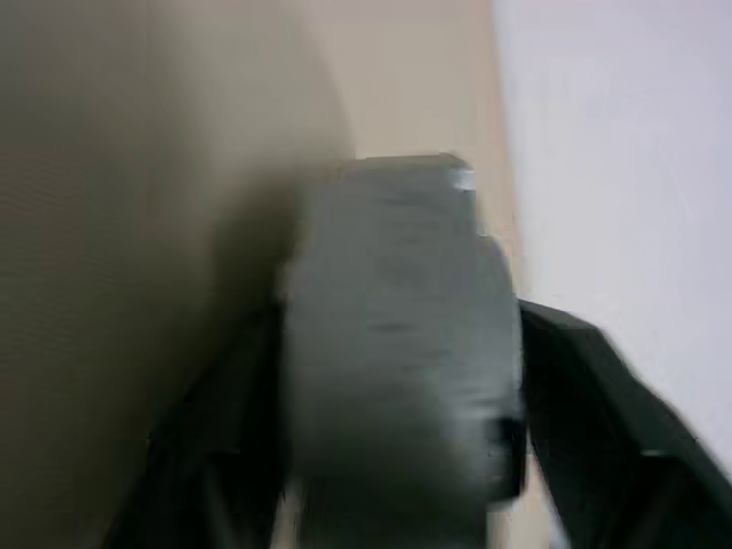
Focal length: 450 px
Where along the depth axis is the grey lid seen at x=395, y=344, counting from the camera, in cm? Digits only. 6.9
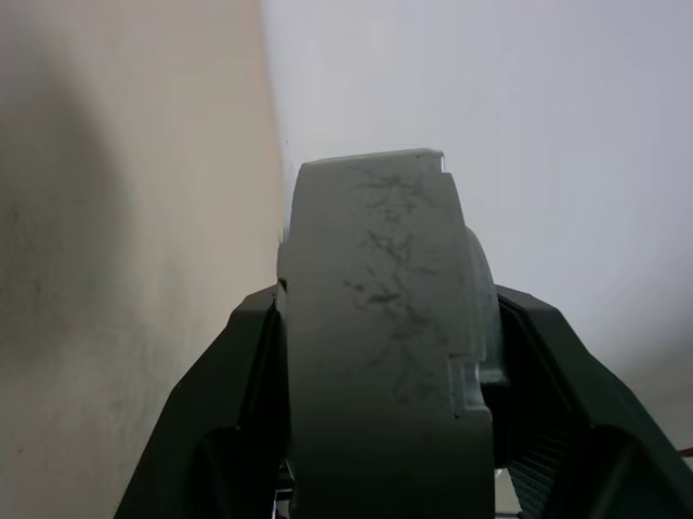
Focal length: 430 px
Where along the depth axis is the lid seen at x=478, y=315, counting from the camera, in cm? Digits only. 6.4
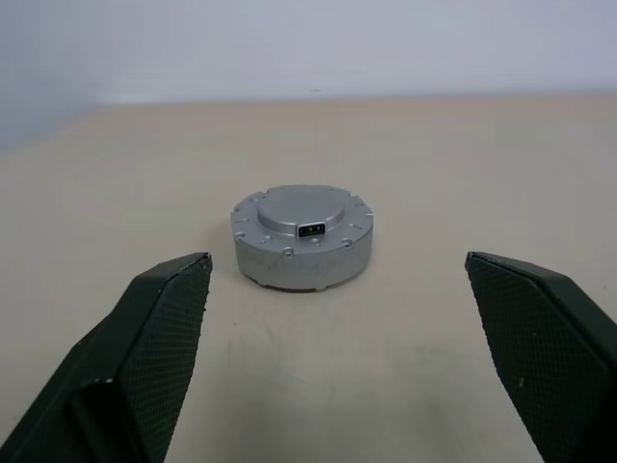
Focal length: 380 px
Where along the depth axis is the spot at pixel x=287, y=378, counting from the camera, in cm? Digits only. 16.3
